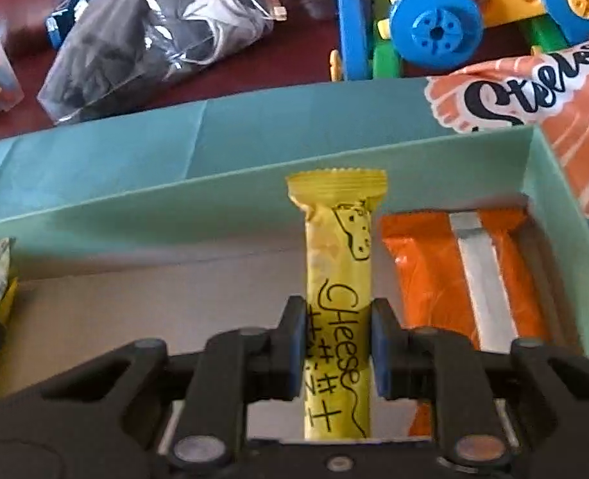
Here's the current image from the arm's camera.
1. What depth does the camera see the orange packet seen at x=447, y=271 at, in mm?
187mm
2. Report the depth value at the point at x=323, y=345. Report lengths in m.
0.124m
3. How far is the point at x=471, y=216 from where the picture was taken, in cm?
20.6cm
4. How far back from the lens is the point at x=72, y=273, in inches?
10.8in
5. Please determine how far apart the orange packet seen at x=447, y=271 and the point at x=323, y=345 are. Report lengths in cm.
8.4cm
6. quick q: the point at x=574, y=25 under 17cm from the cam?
no
